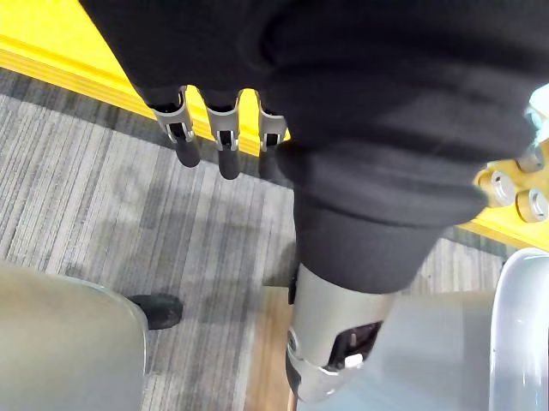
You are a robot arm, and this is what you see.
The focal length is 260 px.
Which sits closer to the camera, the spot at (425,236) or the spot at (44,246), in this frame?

The spot at (425,236).

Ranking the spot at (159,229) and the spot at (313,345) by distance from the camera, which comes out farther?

The spot at (159,229).

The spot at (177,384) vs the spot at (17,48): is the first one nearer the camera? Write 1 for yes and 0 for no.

0

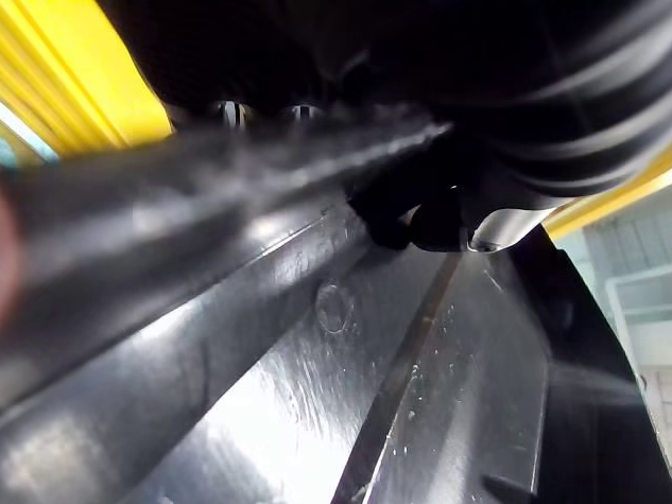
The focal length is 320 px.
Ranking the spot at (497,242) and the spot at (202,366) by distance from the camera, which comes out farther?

The spot at (497,242).

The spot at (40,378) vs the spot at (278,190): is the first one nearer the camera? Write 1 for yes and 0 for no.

1

